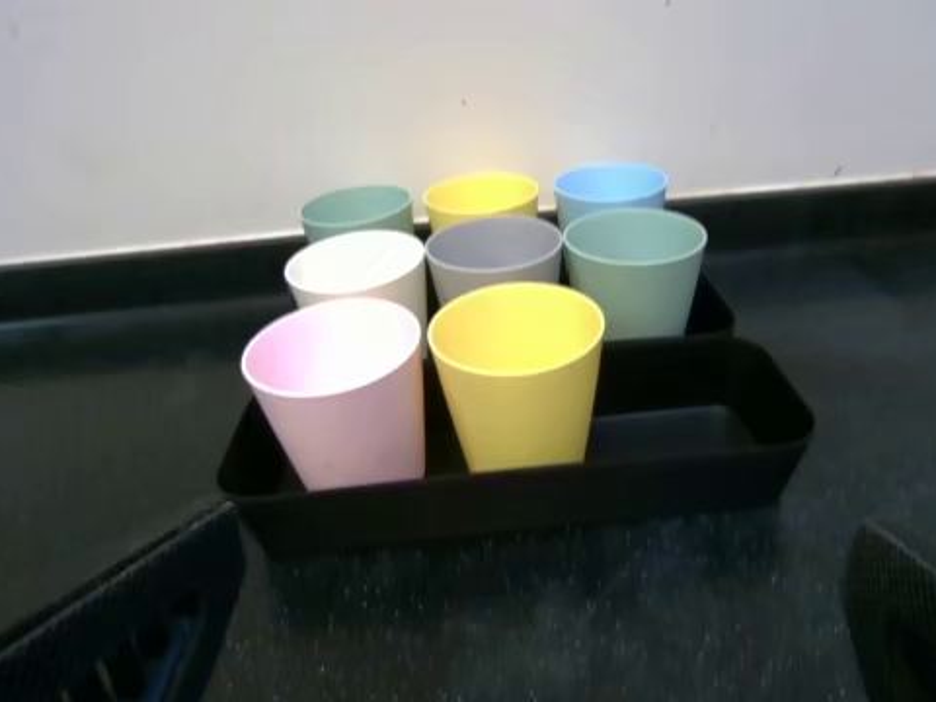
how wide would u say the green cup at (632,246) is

About 2.6 in

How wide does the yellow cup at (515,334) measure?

About 2.4 in

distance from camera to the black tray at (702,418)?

About 13.6 in

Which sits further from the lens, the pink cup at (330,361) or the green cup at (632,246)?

The green cup

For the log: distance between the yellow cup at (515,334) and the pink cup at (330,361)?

About 3.4 in

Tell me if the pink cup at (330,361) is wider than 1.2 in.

Yep

